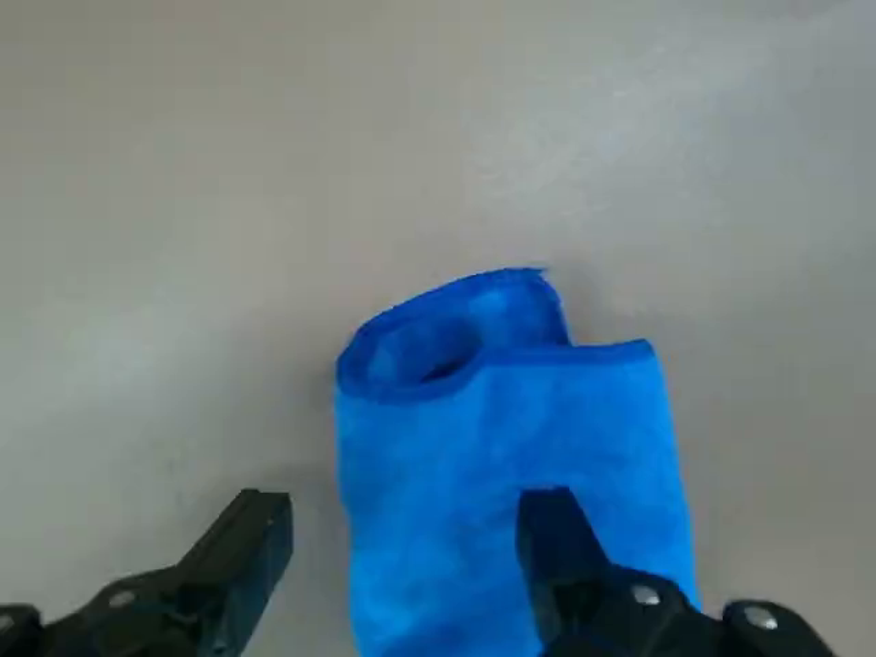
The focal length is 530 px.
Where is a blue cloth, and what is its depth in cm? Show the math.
Pixel: (472, 404)
Opposite edges: (339, 478), (673, 449)
Apparent span = √((673 − 339)² + (478 − 449)²) = 335 px
Physical span ≈ 10.2 cm
Distance = focal length × physical span / apparent span = 530 × 10.2 / 335 = 16.1 cm
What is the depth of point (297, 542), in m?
0.201
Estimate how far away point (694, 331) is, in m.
0.184
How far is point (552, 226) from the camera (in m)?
0.182
